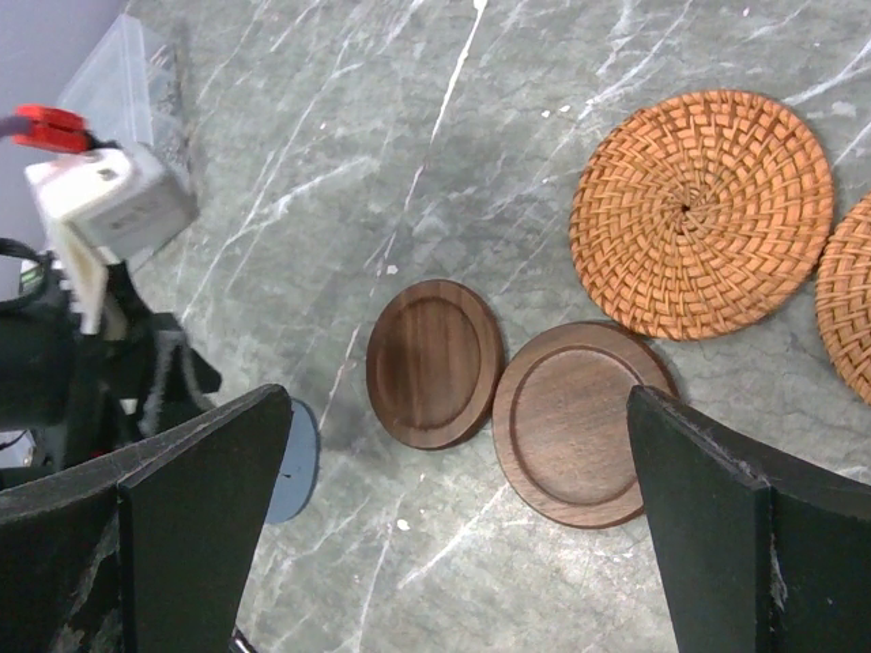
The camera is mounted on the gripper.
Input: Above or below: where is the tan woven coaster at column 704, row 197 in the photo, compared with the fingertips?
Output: Above
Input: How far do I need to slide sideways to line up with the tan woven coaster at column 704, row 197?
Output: Right by 0.098 m
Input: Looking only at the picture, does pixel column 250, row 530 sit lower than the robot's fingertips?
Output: Yes
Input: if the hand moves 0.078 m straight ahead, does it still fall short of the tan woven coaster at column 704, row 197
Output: Yes
